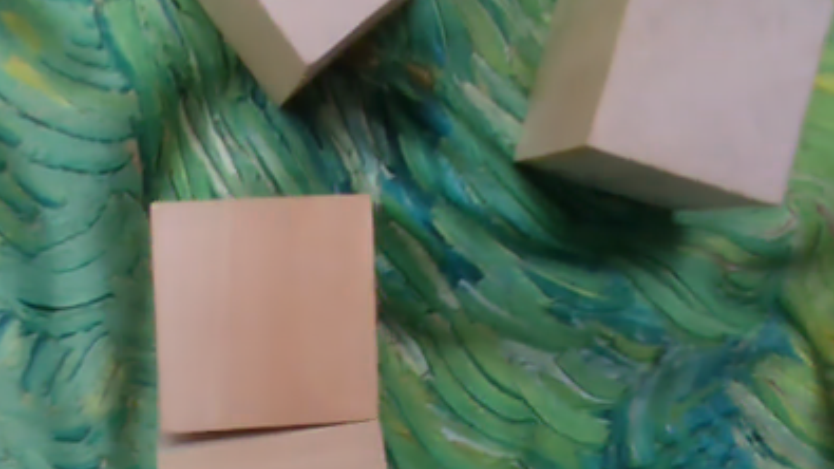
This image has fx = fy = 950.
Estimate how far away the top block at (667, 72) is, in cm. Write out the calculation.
Actual size ≈ 7.6 cm
Endpoints: (548, 40), (805, 109)
Size in the image = √((805 − 548)² + (109 − 40)²) = 266 px
Depth = focal length × actual size / size in the image = 950 × 7.6 / 266 = 27.1 cm
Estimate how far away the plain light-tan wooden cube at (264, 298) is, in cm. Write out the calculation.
Actual size ≈ 5.9 cm
Endpoints: (261, 198), (270, 426)
Size in the image = √((270 − 261)² + (426 − 198)²) = 228 px
Depth = focal length × actual size / size in the image = 950 × 5.9 / 228 = 24.6 cm
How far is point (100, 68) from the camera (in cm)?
28.3
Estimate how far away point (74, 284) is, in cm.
28.5
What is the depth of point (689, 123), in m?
0.256
